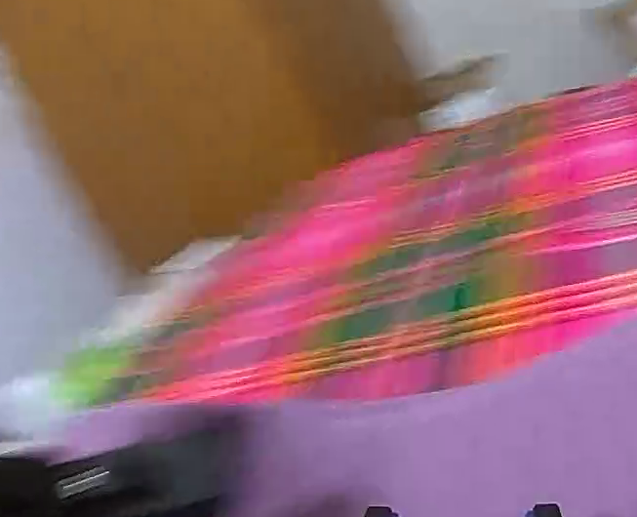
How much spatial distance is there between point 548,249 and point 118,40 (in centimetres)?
115.4

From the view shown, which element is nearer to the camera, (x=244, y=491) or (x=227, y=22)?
(x=244, y=491)

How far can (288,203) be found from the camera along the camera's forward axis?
0.770 meters

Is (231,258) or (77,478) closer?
(77,478)

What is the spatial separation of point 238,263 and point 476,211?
0.285m

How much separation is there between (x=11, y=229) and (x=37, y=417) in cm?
57.0

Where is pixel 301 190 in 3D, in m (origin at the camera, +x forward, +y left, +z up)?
(0.805, 0.024, 0.091)

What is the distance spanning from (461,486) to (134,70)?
125.0cm

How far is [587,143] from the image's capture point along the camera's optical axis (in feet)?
1.509

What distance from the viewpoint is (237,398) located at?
0.363 m

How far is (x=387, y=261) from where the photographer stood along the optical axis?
1.411ft

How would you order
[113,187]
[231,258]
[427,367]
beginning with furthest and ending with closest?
[113,187]
[231,258]
[427,367]

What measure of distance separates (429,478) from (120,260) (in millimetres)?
1551

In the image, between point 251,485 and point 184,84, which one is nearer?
point 251,485

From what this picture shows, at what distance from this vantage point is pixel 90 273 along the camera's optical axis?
1.618 meters

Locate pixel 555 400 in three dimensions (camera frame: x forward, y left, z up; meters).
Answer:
(0.177, -0.075, -0.045)

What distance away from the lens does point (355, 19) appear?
1.328 meters

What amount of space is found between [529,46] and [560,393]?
4.597 ft

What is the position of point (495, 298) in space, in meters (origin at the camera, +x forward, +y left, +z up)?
(0.310, -0.094, -0.021)

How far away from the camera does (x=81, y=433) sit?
0.354 m

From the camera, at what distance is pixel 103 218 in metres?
1.550

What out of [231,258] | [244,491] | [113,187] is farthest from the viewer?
[113,187]

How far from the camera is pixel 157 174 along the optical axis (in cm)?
136.0
